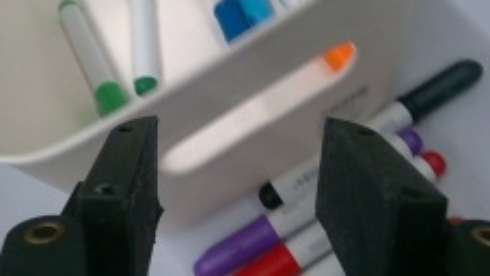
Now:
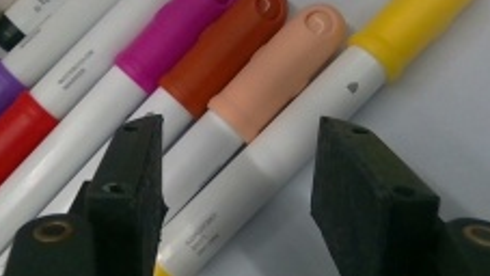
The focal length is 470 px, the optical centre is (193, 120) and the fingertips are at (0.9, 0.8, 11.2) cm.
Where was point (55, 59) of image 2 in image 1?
[303, 225]
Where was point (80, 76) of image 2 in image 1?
[322, 245]
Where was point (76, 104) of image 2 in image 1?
[315, 264]
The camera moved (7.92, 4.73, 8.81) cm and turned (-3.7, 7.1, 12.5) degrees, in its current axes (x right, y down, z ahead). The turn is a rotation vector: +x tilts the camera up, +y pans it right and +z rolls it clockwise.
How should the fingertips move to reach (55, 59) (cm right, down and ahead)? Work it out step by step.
Same point in image 1: (303, 225)
Lens distortion: small
Corrected for the turn = (303, 225) rotated by (3.7, -7.1, -12.5) degrees = (259, 173)
Disparity in x = 259 - 55 = 204 px
Pixels from centre = 259 - 193 = 66 px
Depth = (focal length · move right - pixels from centre · move ahead) / disparity = (470 · 7.92 - 66 · 8.81) / 204 = (3722.4 - 581.46) / 204 = 3140.94 / 204 = 15.4 cm
Right of the camera = (x - centre x) · depth / focal length = (55 - 193) · 15.4 / 470 = -4.5 cm
Down from the camera = (y - centre y) · depth / focal length = (59 - 120) · 15.4 / 470 = -2.0 cm
From the fingertips = (right, down, depth) - fingertips = (-4.5, -2.0, 15.4) - (0.9, 0.8, 11.2) = (-5.4, -2.8, 4.2) cm
Would closing now pinch that exact spot? no
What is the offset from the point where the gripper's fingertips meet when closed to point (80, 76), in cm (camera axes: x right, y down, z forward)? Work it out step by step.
Same point in image 1: (322, 245)
Lens distortion: small
Corrected for the turn = (322, 245) rotated by (3.7, -7.1, -12.5) degrees = (280, 187)
Disparity in x = 280 - 80 = 200 px
Pixels from centre = 280 - 193 = 87 px
Depth = (focal length · move right - pixels from centre · move ahead) / disparity = (470 · 7.92 - 87 · 8.81) / 200 = (3722.4 - 766.47) / 200 = 2955.93 / 200 = 14.8 cm
Right of the camera = (x - centre x) · depth / focal length = (80 - 193) · 14.8 / 470 = -3.6 cm
Down from the camera = (y - centre y) · depth / focal length = (76 - 120) · 14.8 / 470 = -1.4 cm
From the fingertips = (right, down, depth) - fingertips = (-3.6, -1.4, 14.8) - (0.9, 0.8, 11.2) = (-4.5, -2.2, 3.6) cm
Would closing now pinch that exact spot? no
